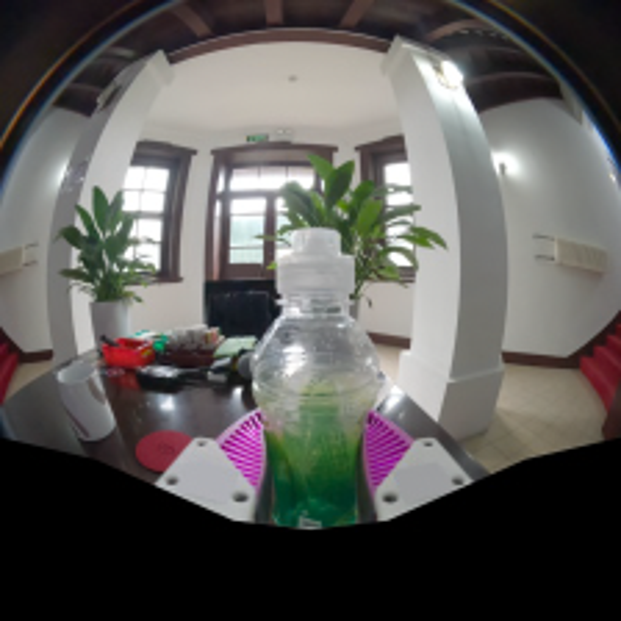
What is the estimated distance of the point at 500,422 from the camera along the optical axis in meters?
1.13

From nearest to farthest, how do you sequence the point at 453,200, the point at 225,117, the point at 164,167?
the point at 453,200 → the point at 225,117 → the point at 164,167

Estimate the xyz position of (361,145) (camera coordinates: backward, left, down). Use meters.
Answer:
(-2.993, -0.751, -2.474)

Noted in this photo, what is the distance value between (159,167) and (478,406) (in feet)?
14.98

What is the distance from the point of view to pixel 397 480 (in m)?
0.07

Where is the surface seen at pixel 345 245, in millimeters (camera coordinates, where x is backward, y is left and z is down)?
(-631, -89, -171)

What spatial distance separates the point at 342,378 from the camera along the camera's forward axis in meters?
0.09

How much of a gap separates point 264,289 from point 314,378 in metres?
1.05

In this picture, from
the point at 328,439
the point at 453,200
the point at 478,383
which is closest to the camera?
the point at 328,439

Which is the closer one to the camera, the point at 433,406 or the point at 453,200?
the point at 453,200

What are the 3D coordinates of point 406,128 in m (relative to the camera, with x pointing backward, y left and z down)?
(-1.182, -0.630, -1.207)

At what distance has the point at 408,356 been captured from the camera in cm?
143.1

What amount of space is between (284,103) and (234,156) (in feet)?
3.94

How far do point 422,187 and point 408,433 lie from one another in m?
1.33

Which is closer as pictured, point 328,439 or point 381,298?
point 328,439

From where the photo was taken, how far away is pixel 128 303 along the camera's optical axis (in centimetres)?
59.9

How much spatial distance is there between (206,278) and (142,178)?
76.99 inches

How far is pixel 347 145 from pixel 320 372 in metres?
3.99

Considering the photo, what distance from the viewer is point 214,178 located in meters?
3.00

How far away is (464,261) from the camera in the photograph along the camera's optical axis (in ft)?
3.09

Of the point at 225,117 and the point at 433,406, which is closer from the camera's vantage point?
the point at 433,406

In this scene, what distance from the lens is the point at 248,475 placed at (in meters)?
0.07

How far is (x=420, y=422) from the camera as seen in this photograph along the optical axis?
1.030 ft
